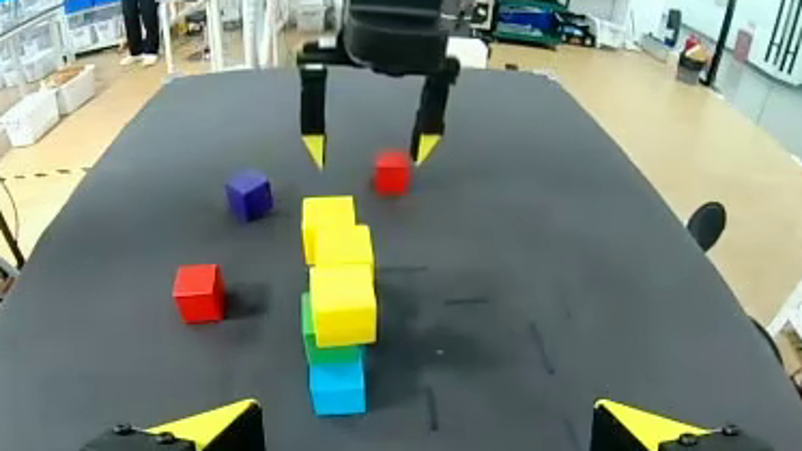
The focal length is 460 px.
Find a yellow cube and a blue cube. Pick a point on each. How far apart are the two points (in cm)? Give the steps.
Yellow cube: at (340, 291), depth ≈ 21.3 cm
Blue cube: at (336, 383), depth ≈ 24.0 cm
Difference in the image plane ≈ 5.5 cm
Depth difference = 24.0 - 21.3 = 2.7 cm
Straight-line distance = sqrt(difference in the image plane^2 + depth difference^2) = sqrt(5.5^2 + 2.7^2) = 6.1 cm
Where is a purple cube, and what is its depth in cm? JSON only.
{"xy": [250, 190], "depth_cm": 36.7}
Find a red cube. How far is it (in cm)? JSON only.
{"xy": [198, 291], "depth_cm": 27.5}
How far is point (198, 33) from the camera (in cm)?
342.8
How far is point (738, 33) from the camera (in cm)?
330.7
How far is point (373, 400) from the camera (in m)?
0.264
